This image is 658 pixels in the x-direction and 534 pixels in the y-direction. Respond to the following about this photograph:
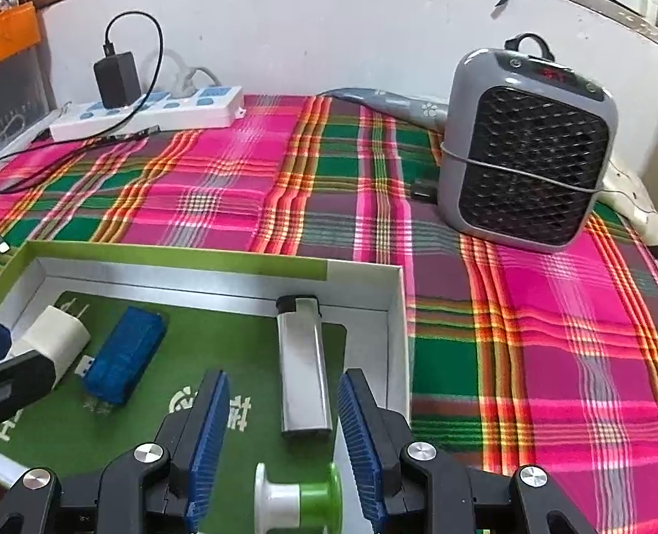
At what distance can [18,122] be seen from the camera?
0.428 metres

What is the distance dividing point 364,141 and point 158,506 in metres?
0.361

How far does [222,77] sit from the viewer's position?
46.8cm

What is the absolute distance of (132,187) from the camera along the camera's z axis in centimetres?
28.9

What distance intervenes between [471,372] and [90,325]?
8.62 inches

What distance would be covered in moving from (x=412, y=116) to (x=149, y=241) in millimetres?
304

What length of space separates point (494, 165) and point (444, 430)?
15.6 cm

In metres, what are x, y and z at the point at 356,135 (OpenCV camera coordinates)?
(0.031, -0.135, 0.378)

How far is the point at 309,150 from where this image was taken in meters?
0.351

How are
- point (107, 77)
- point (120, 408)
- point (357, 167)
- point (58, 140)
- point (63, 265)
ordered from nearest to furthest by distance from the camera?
point (120, 408)
point (63, 265)
point (357, 167)
point (107, 77)
point (58, 140)

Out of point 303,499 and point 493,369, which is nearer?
point 303,499

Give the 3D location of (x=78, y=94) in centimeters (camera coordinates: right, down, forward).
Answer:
(-41.2, -30.2, 49.5)

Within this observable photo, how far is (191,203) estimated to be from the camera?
0.897 feet

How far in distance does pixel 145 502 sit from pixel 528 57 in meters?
0.267

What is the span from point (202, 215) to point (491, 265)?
0.210m

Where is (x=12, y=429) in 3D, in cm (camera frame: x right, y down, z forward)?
(-16.8, 8.8, 13.8)

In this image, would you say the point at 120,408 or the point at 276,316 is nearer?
the point at 120,408

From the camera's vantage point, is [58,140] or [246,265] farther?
[58,140]

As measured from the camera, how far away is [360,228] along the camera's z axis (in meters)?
0.264

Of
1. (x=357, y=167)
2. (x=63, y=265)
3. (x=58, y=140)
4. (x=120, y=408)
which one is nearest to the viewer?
(x=120, y=408)

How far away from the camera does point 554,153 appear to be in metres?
0.200

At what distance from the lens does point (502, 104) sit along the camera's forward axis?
194mm

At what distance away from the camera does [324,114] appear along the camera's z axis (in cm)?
41.7
